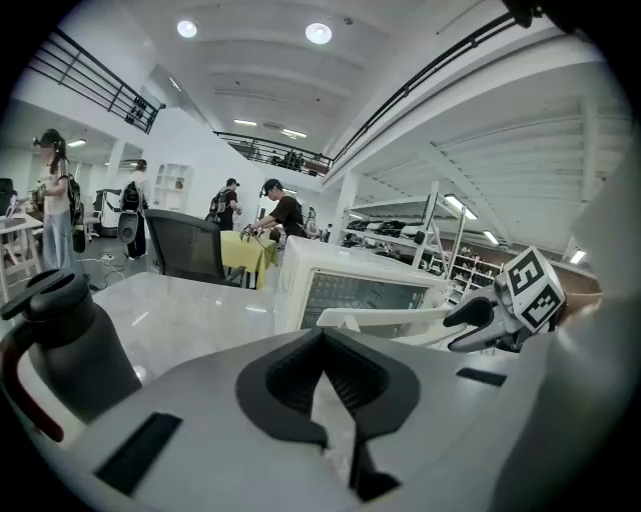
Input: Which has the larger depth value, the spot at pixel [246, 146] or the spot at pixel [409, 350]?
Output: The spot at pixel [246, 146].
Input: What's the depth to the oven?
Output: Roughly 0.55 meters.
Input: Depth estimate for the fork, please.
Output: No fork in this image.
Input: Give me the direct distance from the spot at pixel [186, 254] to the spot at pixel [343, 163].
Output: Roughly 3.41 meters.
